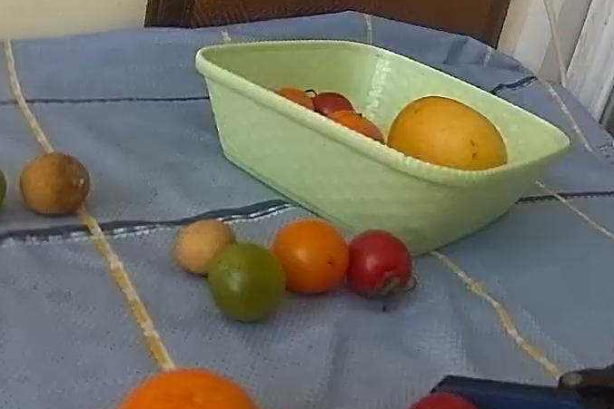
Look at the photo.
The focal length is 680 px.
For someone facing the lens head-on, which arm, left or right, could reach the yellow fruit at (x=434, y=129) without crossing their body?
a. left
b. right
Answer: a
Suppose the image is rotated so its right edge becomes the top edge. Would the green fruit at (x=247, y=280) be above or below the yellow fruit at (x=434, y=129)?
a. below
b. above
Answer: a
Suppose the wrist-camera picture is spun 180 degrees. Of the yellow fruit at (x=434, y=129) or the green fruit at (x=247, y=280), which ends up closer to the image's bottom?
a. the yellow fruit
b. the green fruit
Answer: a
